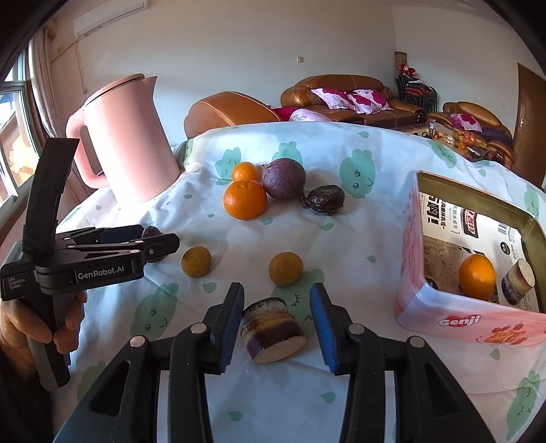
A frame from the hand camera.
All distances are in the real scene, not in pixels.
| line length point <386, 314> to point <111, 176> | 413 millimeters |
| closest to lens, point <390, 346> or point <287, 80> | point <390, 346> |
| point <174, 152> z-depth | 388 millimeters |
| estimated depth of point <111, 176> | 264 millimeters |
